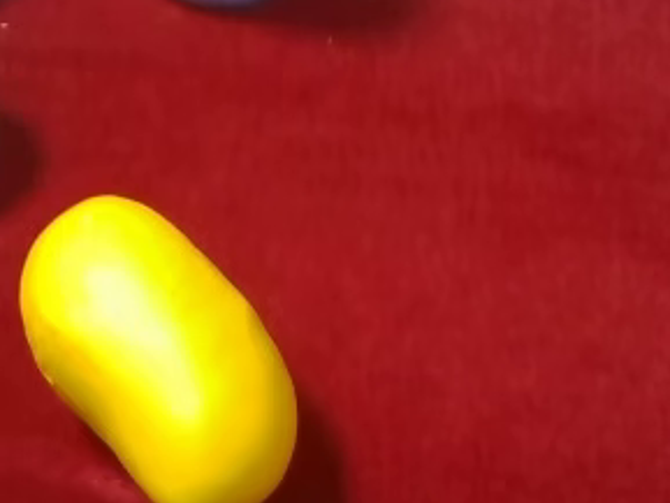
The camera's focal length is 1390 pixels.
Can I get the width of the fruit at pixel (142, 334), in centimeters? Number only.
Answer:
5.9
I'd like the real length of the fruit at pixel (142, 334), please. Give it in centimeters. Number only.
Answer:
10.9
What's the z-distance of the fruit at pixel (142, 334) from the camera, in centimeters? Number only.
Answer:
40.0
